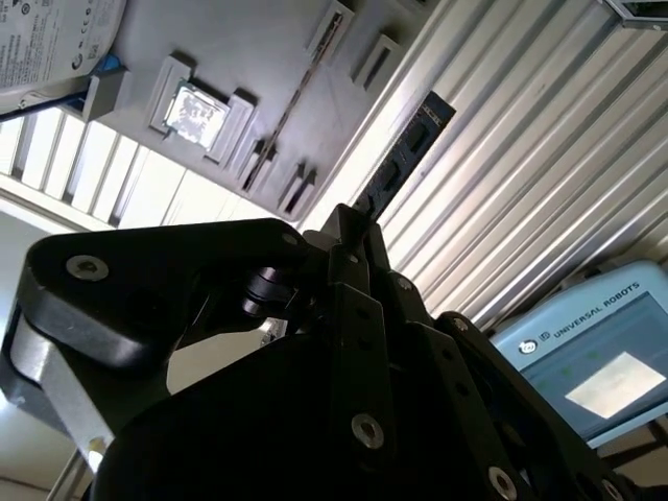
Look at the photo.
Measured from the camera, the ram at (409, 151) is 13.9cm away.
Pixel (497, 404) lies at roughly 9.8cm from the camera.
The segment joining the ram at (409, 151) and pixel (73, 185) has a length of 31.2cm.
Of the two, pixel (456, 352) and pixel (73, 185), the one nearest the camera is pixel (456, 352).
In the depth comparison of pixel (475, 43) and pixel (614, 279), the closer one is pixel (475, 43).
